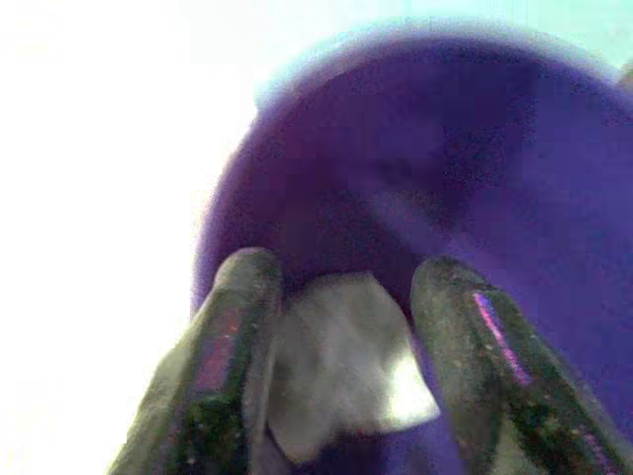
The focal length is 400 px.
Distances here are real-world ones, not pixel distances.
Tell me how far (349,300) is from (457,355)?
0.372 meters

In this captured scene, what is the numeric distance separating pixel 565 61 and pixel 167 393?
25.6 centimetres

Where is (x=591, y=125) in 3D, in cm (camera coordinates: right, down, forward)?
(16.4, -6.6, 24.3)

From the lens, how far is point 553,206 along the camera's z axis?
0.954 ft

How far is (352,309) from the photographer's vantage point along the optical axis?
438 millimetres

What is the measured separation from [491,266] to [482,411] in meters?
0.306

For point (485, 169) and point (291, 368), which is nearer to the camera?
point (485, 169)

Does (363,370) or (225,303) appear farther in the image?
(363,370)

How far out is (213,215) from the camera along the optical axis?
15.6 centimetres

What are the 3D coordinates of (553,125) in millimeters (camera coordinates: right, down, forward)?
(147, -69, 254)

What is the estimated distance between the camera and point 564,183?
276mm

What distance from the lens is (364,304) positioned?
0.444 metres

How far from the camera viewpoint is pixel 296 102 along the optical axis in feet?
0.595

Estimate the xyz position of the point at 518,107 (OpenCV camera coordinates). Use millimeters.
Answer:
(121, -77, 245)

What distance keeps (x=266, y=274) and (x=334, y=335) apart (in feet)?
1.137

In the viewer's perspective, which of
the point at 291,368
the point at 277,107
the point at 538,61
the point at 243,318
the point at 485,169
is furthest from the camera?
the point at 291,368

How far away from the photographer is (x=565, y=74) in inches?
8.93

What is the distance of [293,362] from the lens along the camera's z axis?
1.288ft

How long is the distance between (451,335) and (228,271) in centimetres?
4.7

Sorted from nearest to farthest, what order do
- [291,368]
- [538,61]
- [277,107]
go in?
1. [277,107]
2. [538,61]
3. [291,368]

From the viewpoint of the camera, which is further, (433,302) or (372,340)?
(372,340)

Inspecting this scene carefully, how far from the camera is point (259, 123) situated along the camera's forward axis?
16.9cm
